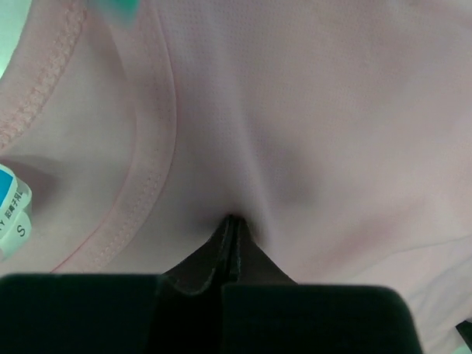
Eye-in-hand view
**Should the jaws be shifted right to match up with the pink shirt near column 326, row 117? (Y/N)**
Y

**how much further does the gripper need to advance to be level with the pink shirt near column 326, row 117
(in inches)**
1.1 in from the fingertips.

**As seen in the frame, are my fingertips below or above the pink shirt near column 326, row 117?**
The fingertips appear below the pink shirt near column 326, row 117 in the frame.

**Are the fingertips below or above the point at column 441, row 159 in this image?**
The fingertips appear below the point at column 441, row 159 in the image.

